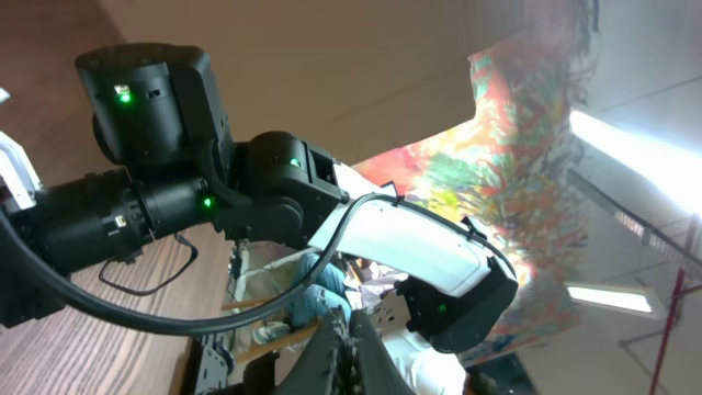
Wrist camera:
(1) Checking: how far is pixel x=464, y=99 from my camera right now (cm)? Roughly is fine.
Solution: Approximately 84 cm
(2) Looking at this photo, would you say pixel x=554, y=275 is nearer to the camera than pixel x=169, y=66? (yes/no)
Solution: No
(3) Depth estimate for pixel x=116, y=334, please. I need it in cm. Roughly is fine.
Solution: Approximately 43 cm
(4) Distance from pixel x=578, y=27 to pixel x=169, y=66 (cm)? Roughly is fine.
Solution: Approximately 260 cm
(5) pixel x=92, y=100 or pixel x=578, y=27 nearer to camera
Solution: Pixel x=92, y=100
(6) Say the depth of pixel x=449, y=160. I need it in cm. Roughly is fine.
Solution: Approximately 255 cm
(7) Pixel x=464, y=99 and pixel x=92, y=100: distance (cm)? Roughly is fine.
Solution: Approximately 79 cm
